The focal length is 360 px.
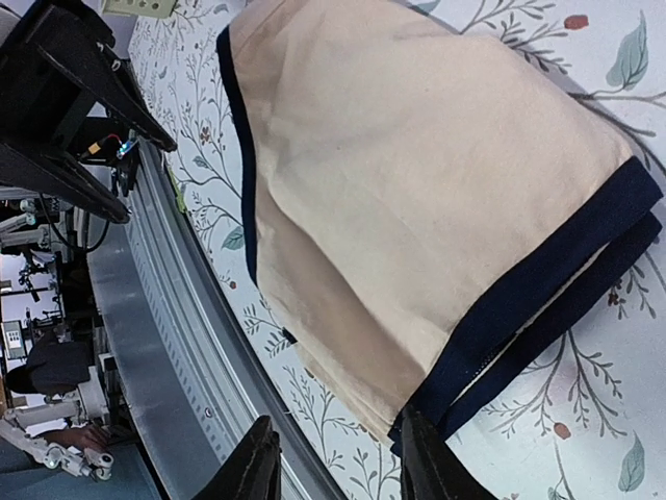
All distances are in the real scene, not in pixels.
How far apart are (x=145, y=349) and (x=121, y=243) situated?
165mm

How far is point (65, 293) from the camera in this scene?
8.834 feet

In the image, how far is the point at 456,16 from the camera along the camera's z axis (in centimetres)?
11.8

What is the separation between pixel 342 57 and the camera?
0.139 metres

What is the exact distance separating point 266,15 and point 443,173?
4.96 inches

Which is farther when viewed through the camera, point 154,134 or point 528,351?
point 154,134

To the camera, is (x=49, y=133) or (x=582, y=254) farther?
(x=49, y=133)

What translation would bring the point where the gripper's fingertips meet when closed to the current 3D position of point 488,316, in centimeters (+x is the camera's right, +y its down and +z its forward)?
(4.7, -3.1, 0.9)

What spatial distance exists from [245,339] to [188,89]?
224 millimetres

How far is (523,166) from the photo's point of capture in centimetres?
9.2

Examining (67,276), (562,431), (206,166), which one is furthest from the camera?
(67,276)

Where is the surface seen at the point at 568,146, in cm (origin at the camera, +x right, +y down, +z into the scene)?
(6.7, -2.9, 8.3)

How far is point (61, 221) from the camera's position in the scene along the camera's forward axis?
3.502 ft

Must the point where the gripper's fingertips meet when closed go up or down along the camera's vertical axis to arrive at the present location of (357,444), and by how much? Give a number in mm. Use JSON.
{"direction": "down", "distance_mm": 55}

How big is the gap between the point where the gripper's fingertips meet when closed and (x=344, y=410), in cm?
9.3

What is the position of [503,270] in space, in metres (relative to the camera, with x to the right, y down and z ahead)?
(0.050, 0.007, 0.098)

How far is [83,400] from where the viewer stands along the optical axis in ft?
2.446

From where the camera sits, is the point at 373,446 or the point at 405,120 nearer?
the point at 405,120

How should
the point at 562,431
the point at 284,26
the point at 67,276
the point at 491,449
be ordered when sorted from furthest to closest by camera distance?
the point at 67,276, the point at 284,26, the point at 491,449, the point at 562,431

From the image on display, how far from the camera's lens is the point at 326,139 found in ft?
0.490

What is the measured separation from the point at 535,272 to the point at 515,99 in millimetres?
53

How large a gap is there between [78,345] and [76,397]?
200.2 centimetres

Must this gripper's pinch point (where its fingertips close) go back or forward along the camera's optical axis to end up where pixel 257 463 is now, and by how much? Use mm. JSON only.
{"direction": "back", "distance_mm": 24}

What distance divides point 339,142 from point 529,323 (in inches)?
3.95

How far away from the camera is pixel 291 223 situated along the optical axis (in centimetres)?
16.9

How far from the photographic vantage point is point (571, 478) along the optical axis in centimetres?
9.8

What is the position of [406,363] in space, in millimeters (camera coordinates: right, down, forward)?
(28, 46, 134)
